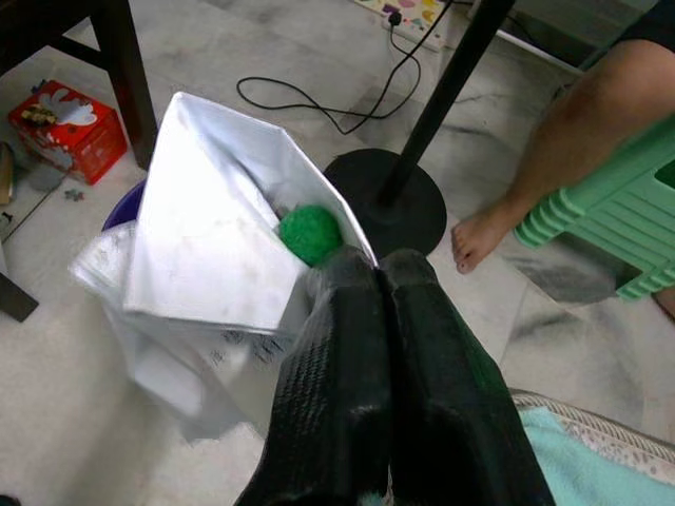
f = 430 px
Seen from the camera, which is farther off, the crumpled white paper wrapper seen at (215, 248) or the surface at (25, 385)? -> The surface at (25, 385)
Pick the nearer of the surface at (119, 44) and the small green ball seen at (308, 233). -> The small green ball seen at (308, 233)
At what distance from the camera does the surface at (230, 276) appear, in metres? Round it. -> 0.10 m
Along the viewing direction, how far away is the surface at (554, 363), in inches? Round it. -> 35 in
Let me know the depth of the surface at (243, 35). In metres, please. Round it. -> 1.08 m
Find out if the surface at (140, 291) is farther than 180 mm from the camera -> Nope
